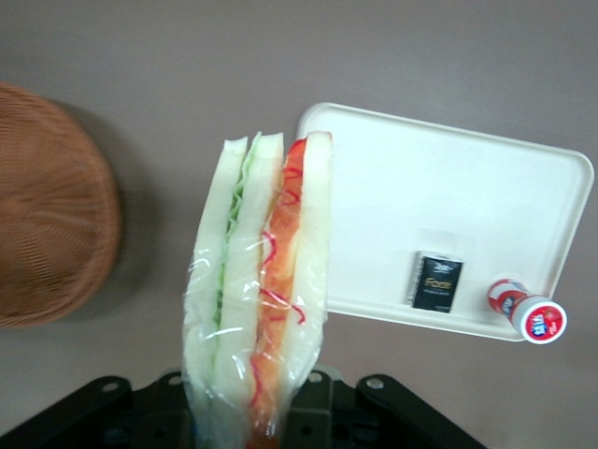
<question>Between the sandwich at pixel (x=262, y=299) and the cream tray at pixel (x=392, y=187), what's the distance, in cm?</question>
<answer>39.0 centimetres.</answer>
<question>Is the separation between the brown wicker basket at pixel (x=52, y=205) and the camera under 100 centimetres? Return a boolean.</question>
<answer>True</answer>
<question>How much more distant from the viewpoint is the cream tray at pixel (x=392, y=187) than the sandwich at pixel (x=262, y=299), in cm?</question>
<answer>36.1 centimetres.</answer>
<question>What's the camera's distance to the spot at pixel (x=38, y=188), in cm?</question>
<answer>46.2 centimetres.</answer>
